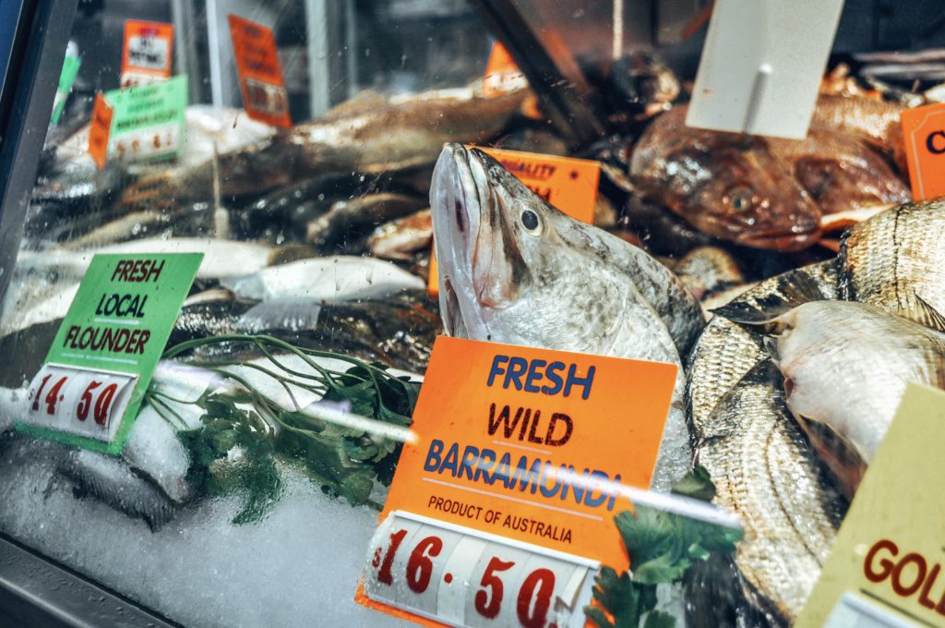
How long is it, the green label tag at (108, 350)? (in millimetres) Reply in plain English.
It comes to about 142 mm.
width of the orange label tag at (532, 443)? (in millimetres) Reply in plain English.
Roughly 128 mm.
Could you estimate how far the orange label tag at (532, 443) is from the camera? (in millimetres) Reply in plain English.
Its depth is about 628 mm.
